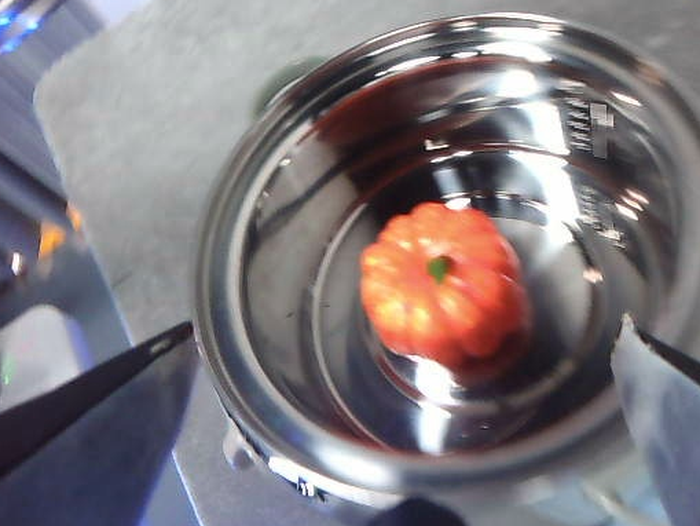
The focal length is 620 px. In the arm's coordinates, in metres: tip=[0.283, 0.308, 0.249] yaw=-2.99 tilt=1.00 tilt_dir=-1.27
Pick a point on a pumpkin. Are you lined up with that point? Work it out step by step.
Pumpkin: at (442, 278)
Where the gripper would land if it went straight down: (468, 461)
Error right in the image ≈ -0.010 m
Error up in the image ≈ 0.085 m
Image right, in the arm's axes = (cos(yaw), sin(yaw)) = (cos(-2.99), sin(-2.99)) = (-0.989, -0.151)
Image up, in the arm's axes = (-sin(yaw), cos(yaw)) = (0.151, -0.989)
Move = error right × image right + error up × image up = -0.010 × (-0.989, -0.151) + 0.085 × (0.151, -0.989) = (0.023, -0.083) m
Goal = tip + move = (0.283, 0.308) + (0.023, -0.083) = (0.306, 0.225) m
Distance to move = √(0.023² + (-0.083)²) = 0.086 m
Lined up (within 0.02 m)? 0.086 ≥ 0.02, so no
